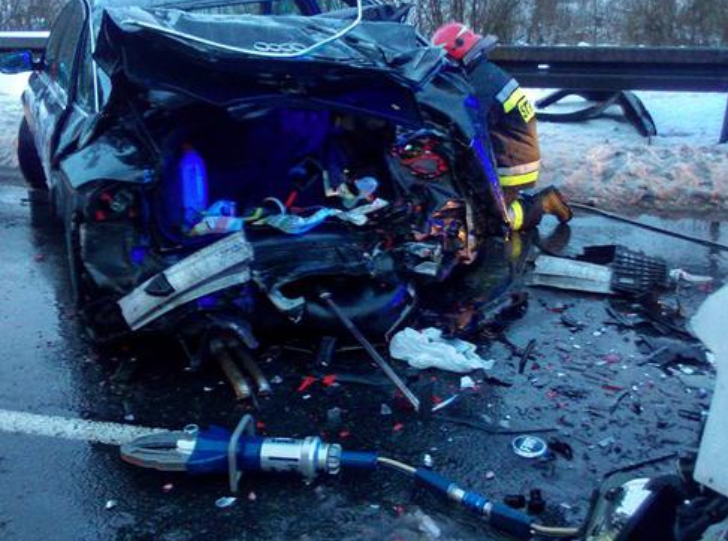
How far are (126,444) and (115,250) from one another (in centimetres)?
97

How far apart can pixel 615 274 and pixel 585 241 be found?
88cm

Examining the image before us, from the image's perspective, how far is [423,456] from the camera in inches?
138

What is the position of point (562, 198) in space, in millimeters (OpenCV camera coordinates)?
(1488, -544, 6376)

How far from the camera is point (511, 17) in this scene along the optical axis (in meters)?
13.5

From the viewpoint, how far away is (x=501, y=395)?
399cm

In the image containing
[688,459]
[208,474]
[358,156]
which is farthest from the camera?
[358,156]

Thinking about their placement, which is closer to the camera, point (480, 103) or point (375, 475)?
point (375, 475)

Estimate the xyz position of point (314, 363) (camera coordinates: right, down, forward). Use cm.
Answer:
(-25, 47, 430)

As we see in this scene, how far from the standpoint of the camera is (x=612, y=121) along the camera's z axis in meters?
8.42

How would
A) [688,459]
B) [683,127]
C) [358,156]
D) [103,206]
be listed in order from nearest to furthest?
[688,459]
[103,206]
[358,156]
[683,127]

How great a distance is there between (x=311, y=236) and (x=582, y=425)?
154 centimetres

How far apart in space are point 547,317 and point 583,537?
7.90 ft

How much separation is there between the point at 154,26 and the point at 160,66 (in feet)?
0.60

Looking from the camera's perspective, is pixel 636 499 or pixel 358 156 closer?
pixel 636 499

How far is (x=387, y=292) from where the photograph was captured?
443cm

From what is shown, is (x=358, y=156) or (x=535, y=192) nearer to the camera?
(x=358, y=156)

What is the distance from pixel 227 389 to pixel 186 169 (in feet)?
3.74

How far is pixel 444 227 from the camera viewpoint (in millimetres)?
4849

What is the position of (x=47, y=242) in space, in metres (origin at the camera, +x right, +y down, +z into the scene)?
(-2.30, -0.20, 6.14)

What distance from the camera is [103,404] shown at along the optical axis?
3963mm

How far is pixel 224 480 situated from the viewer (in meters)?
3.37

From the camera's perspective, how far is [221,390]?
4.07m
